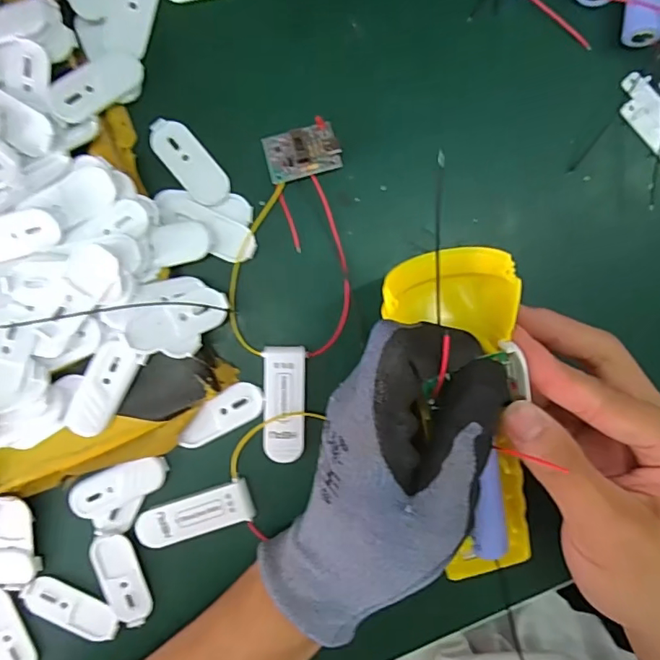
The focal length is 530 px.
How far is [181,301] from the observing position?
252 mm

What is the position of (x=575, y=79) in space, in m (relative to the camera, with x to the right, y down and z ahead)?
(0.127, -0.129, 0.273)

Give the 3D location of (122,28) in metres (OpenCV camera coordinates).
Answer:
(-0.101, -0.147, 0.257)

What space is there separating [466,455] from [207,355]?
133mm

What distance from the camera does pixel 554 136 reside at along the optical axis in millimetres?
275

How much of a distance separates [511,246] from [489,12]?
119 millimetres

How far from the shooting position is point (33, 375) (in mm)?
241

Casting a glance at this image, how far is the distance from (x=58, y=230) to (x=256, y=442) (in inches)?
5.37

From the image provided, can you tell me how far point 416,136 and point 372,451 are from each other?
166 millimetres

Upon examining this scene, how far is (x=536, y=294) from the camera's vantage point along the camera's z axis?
11.18 inches

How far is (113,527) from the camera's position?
0.269m

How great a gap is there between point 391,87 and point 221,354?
0.531 feet

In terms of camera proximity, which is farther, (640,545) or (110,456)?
(110,456)

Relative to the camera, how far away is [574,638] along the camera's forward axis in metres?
0.378

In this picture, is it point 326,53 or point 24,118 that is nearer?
point 24,118

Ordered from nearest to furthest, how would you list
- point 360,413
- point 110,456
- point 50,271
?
point 360,413, point 50,271, point 110,456

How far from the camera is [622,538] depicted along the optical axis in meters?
0.198

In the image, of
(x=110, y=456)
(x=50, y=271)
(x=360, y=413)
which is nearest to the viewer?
(x=360, y=413)

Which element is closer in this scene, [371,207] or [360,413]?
[360,413]

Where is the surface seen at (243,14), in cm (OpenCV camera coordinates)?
(-4.3, -15.9, 26.6)

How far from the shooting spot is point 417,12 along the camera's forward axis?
0.266 meters

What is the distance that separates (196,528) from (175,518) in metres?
0.012

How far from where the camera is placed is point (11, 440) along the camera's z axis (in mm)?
249
